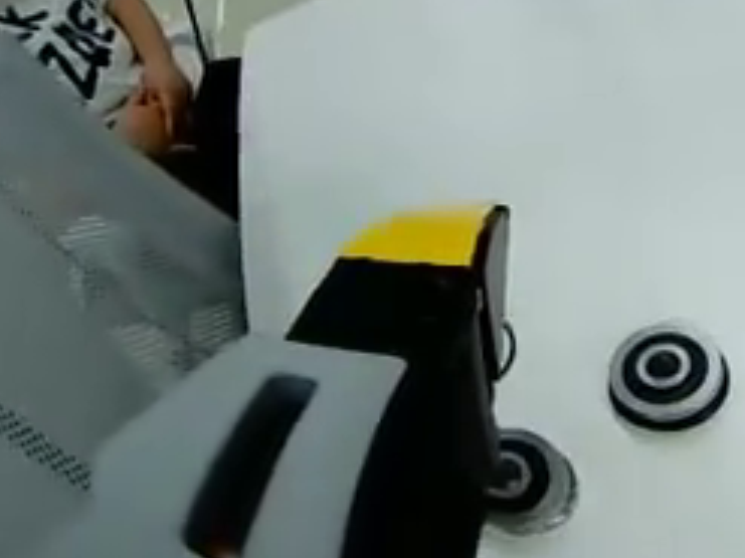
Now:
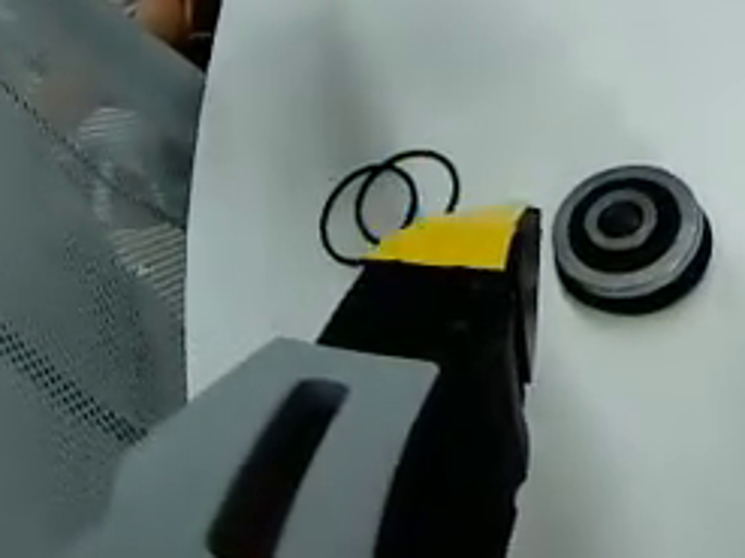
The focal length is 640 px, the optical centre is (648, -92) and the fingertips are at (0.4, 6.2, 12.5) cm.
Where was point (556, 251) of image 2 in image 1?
[610, 384]
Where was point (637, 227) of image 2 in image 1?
[676, 371]
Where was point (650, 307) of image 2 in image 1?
[685, 425]
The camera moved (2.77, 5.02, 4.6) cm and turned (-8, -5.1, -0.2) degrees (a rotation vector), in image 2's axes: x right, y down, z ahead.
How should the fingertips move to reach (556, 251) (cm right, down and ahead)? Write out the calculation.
Match in image 1: (610, 384)
Lens distortion: large, but it has little effect on this depth
Without the rotation = (610, 384) rotated by (8, 5.1, 0.2) degrees = (667, 257)
Parallax in x = 667 − 556 = 111 px
Pixels from centre = 667 − 648 = 19 px
Depth = (focal length × move right − pixels from centre × move ahead) ÷ parallax = (640 × 2.77 − 19 × 4.6) ÷ 111 = (1772.8 − 87.4) ÷ 111 = 1685.4 ÷ 111 = 15.2 cm
Right of the camera ≈ -2.4 cm
Down from the camera ≈ 9.2 cm
From the fingertips = (right, down, depth) − fingertips = (-2.4, 9.2, 15.2) − (0.4, 6.2, 12.5) = (-2.8, 3.0, 2.7) cm
Between the fingers? no
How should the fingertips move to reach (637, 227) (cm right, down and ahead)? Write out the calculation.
Match in image 1: (676, 371)
Lens distortion: large, but it has little effect on this depth
Without the rotation = (676, 371) rotated by (8, 5.1, 0.2) degrees = (727, 250)
Parallax in x = 727 − 637 = 90 px
Pixels from centre = 727 − 648 = 79 px
Depth = (focal length × move right − pixels from centre × move ahead) ÷ parallax = (640 × 2.77 − 79 × 4.6) ÷ 90 = (1772.8 − 363.4) ÷ 90 = 1409.4 ÷ 90 = 15.7 cm
Right of the camera ≈ -0.3 cm
Down from the camera ≈ 8.6 cm
From the fingertips = (right, down, depth) − fingertips = (-0.3, 8.6, 15.7) − (0.4, 6.2, 12.5) = (-0.7, 2.4, 3.2) cm
Between the fingers? no
